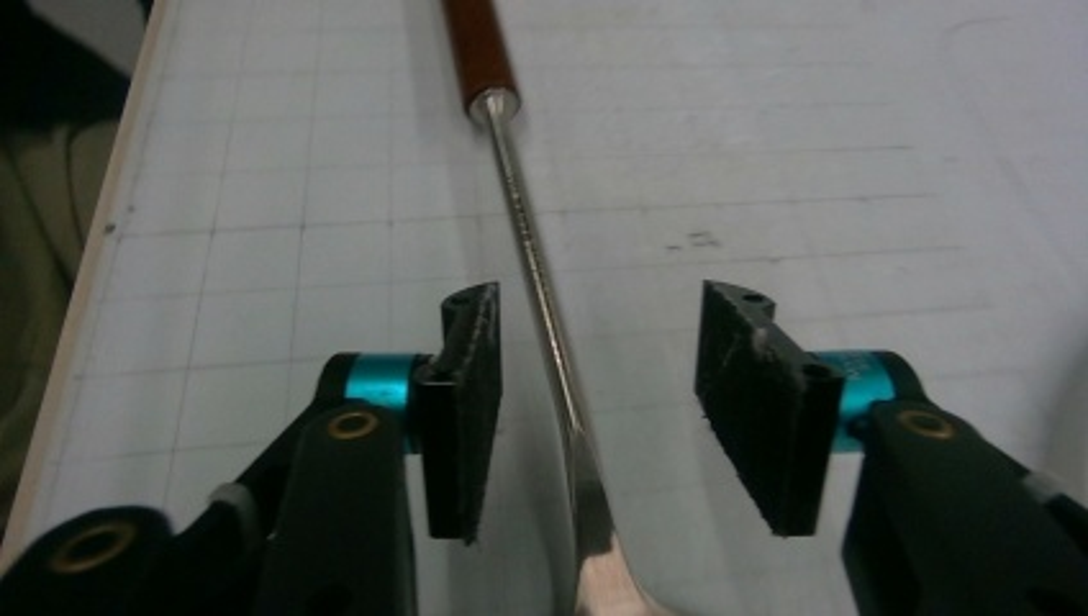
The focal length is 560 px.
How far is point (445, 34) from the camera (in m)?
0.19
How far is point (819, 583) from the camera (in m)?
0.12
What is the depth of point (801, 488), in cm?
7.3
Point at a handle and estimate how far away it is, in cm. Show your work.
Location: (486, 73)
Opposite edges: (456, 58), (504, 48)
Apparent size = sqrt((504 - 456)^2 + (58 - 48)^2) = 49 px
Real size: about 1.5 cm
Depth = focal length * real size / apparent size = 560 * 1.5 / 49 = 17.1 cm
